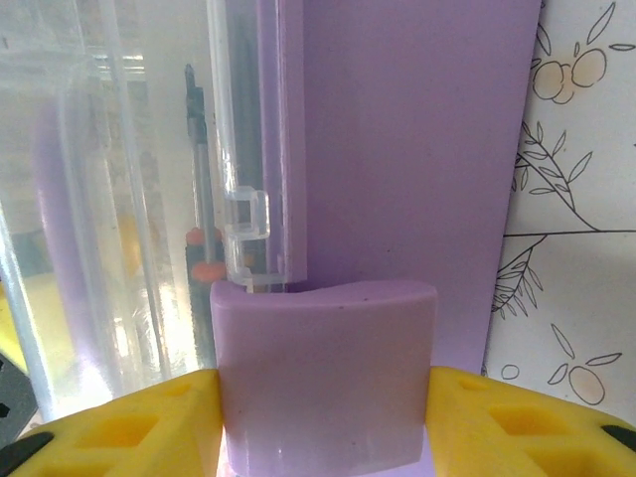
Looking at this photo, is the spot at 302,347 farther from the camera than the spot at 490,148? no
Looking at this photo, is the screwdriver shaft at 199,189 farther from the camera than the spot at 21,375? no
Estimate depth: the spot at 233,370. 8.1 centimeters
